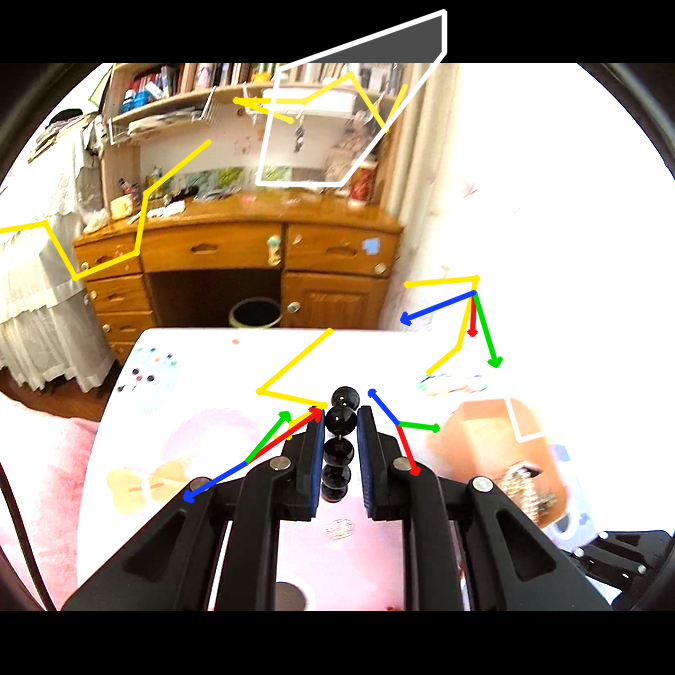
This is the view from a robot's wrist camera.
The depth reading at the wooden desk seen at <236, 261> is 28 inches.
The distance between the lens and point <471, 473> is 8 inches.
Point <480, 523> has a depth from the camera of 2 inches.
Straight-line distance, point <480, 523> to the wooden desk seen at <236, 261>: 32 inches.
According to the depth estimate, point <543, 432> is 9 inches from the camera.
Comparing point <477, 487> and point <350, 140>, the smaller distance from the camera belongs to point <477, 487>.
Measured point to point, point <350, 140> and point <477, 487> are 47 inches apart.
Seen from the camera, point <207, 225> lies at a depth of 24 inches.
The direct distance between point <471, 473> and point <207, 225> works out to 32 inches.
